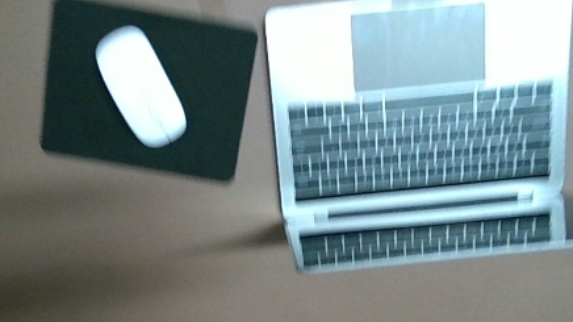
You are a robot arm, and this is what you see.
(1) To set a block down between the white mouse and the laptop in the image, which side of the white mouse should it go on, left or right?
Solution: right
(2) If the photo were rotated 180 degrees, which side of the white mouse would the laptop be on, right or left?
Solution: left
